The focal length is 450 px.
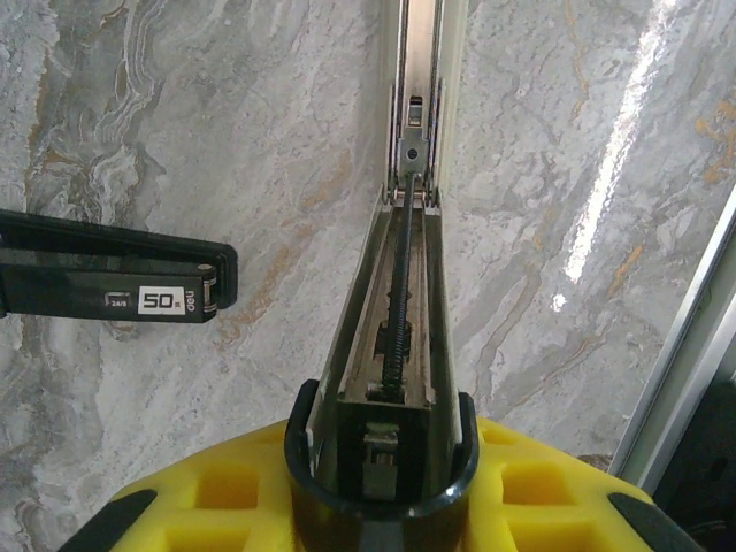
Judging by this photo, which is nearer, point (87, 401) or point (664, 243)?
point (664, 243)

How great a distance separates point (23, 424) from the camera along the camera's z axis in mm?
275

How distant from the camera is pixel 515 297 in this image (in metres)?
0.22

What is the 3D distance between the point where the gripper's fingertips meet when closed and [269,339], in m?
0.15

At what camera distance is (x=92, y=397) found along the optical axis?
262 millimetres

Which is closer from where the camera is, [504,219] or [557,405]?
[504,219]

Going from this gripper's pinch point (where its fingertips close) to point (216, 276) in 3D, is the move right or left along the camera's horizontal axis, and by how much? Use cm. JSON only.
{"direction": "left", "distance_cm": 7.7}

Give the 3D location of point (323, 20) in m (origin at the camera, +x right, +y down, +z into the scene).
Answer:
(-0.021, -0.107, 0.186)

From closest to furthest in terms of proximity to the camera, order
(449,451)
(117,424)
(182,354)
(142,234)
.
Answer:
(449,451) < (142,234) < (182,354) < (117,424)

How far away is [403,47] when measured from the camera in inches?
7.11

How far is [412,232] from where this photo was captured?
141 millimetres

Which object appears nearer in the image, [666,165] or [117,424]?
[666,165]

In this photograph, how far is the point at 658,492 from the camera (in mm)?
243

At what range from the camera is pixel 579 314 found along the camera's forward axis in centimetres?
21.6

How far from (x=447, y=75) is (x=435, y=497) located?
0.542 feet

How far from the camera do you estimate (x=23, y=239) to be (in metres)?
0.22

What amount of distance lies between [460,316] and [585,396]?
0.08 m

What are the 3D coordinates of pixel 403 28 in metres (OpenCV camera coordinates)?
(0.012, -0.100, 0.180)

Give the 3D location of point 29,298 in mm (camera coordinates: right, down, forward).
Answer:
(-145, 9, 188)

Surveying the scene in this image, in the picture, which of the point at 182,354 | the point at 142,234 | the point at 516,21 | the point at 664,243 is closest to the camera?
the point at 516,21

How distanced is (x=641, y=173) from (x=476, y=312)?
9.4 centimetres

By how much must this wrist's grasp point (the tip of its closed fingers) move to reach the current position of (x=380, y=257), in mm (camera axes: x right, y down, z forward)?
(0, -40, 30)

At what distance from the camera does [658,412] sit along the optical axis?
0.23 m

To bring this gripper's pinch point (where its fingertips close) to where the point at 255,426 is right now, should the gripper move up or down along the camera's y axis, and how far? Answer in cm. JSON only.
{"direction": "down", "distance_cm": 5.0}

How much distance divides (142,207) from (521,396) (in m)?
0.21

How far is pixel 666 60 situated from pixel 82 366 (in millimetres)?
325

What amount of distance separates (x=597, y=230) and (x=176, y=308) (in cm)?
19.0
